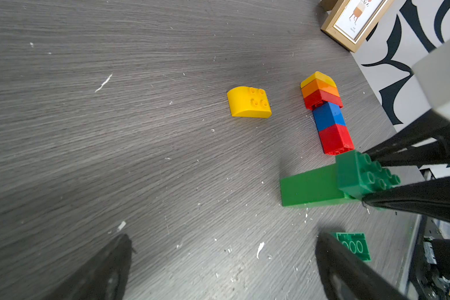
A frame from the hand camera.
Say whether the arm needs to shift left or right to align with the green block seen at (352, 241). right
Robot, is the green lego brick seen at (364, 178) under 300 mm from your finger tips? (yes/no) Yes
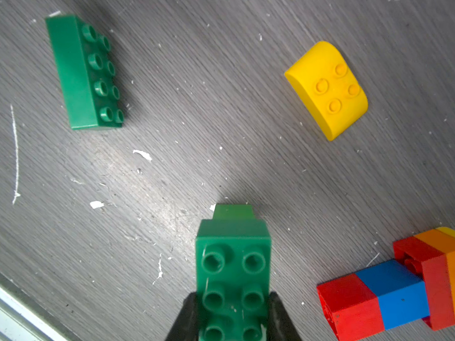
Say whether the arm needs to shift left or right to align with the dark green studded brick seen at (80, 47). left
